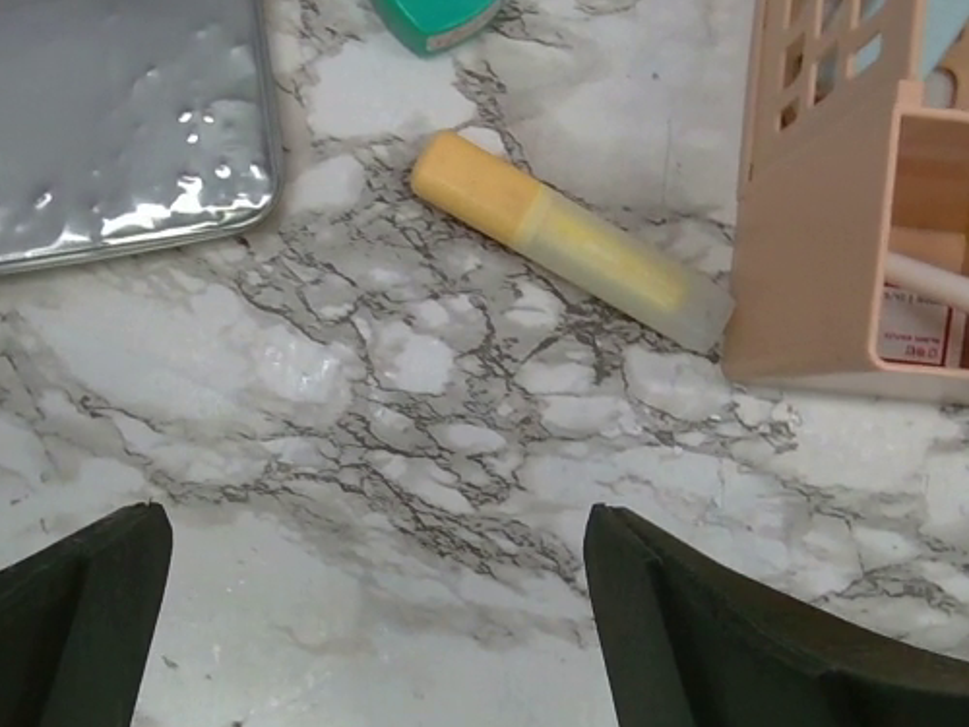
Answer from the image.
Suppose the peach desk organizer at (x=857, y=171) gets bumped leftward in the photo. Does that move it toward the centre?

yes

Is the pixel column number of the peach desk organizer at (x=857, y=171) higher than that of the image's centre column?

yes

